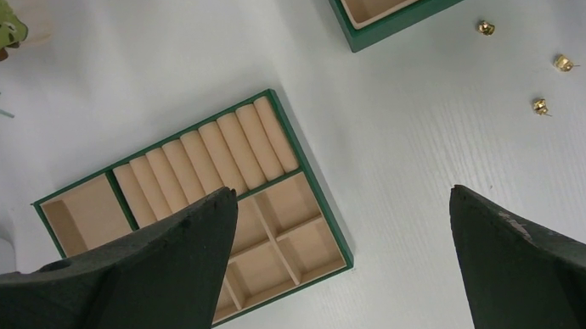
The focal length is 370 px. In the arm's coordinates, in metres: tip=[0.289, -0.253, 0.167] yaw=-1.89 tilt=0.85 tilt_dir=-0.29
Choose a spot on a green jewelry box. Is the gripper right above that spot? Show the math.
Green jewelry box: pixel (236, 152)
Spot straight below the gripper: (351, 165)
Error right in the picture ~ -0.090 m
Error up in the picture ~ 0.012 m
Picture right, in the arm's axes = (cos(yaw), sin(yaw)) = (cos(-1.89), sin(-1.89)) = (-0.314, -0.949)
Picture up, in the arm's axes = (-sin(yaw), cos(yaw)) = (0.949, -0.314)
Move = error right * picture right + error up * picture up = -0.090 * (-0.314, -0.949) + 0.012 * (0.949, -0.314) = (0.040, 0.082) m
Target = tip + move = (0.289, -0.253) + (0.040, 0.082) = (0.329, -0.171) m
Distance to move = sqrt(0.040**2 + 0.082**2) = 0.091 m
Lined up (within 0.02 m)? 0.091 >= 0.02, so no
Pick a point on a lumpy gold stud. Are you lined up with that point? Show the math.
Lumpy gold stud: pixel (539, 103)
Spot straight below the gripper: (351, 165)
Error right in the picture ~ 0.153 m
Error up in the picture ~ 0.048 m
Picture right, in the arm's axes = (cos(yaw), sin(yaw)) = (cos(-1.89), sin(-1.89)) = (-0.314, -0.949)
Picture up, in the arm's axes = (-sin(yaw), cos(yaw)) = (0.949, -0.314)
Move = error right * picture right + error up * picture up = 0.153 * (-0.314, -0.949) + 0.048 * (0.949, -0.314) = (-0.002, -0.160) m
Target = tip + move = (0.289, -0.253) + (-0.002, -0.160) = (0.287, -0.413) m
Distance to move = sqrt((-0.002)**2 + (-0.160)**2) = 0.160 m
Lined up (within 0.02 m)? 0.160 >= 0.02, so no
